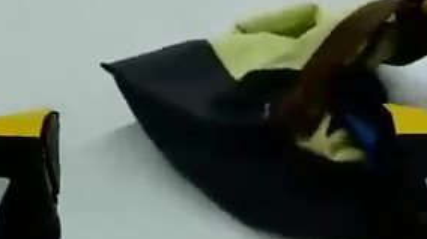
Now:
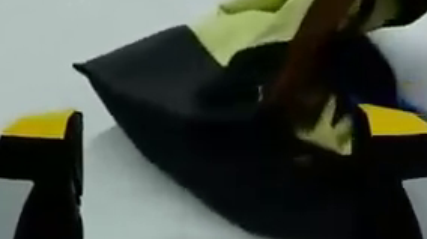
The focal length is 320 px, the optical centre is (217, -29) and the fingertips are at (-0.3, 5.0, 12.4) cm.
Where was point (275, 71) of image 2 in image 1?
[286, 89]
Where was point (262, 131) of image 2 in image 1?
[268, 138]
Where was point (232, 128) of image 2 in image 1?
[242, 133]
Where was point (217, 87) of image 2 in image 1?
[231, 99]
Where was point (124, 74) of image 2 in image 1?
[148, 76]
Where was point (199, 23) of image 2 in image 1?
[217, 38]
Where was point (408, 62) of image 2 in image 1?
[406, 92]
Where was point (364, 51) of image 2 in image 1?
[366, 79]
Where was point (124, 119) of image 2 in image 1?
[144, 118]
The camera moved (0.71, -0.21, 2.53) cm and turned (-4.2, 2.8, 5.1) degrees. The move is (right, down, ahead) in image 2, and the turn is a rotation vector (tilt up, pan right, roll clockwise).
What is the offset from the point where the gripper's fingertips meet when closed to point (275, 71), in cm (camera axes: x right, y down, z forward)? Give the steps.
Match in image 1: (286, 89)
Lens distortion: too large to triangulate
Estimated depth ≈ 19.3 cm
Right of the camera ≈ 3.7 cm
Down from the camera ≈ 6.3 cm
Offset = (right, down, depth) - fingertips = (3.7, 6.3, 19.3) - (-0.3, 5.0, 12.4) = (4.0, 1.3, 6.9) cm
Is that point where the fingertips would close? no
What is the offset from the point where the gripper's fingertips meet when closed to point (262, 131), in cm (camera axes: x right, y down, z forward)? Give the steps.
Match in image 1: (268, 138)
Lens distortion: too large to triangulate
Estimated depth ≈ 16.3 cm
Right of the camera ≈ 2.5 cm
Down from the camera ≈ 9.0 cm
Offset = (right, down, depth) - fingertips = (2.5, 9.0, 16.3) - (-0.3, 5.0, 12.4) = (2.8, 4.0, 3.9) cm
Is that point where the fingertips would close? no
